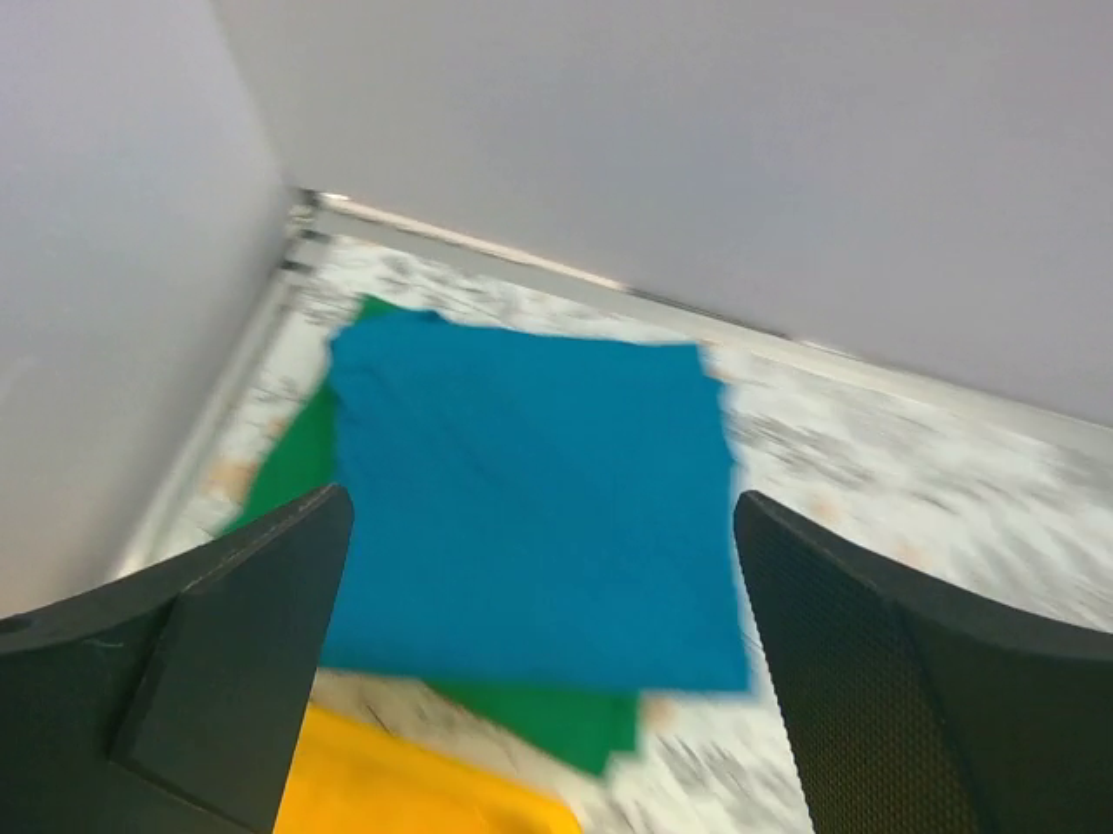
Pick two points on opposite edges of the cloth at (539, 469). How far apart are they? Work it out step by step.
Actual span ≈ 19.5 cm
Opposite edges: (535, 683), (543, 338)
Apparent span = √((543 − 535)² + (683 − 338)²) = 345 px
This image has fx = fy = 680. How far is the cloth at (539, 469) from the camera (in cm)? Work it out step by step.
Distance = focal length × actual span / apparent span = 680 × 19.5 / 345 = 38.4 cm
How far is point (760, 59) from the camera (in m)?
0.306
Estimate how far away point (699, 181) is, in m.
0.384
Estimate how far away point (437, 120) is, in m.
0.399
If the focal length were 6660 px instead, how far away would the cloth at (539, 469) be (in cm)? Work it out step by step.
Distance = focal length × actual span / apparent span = 6660 × 19.5 / 345 = 376.4 cm
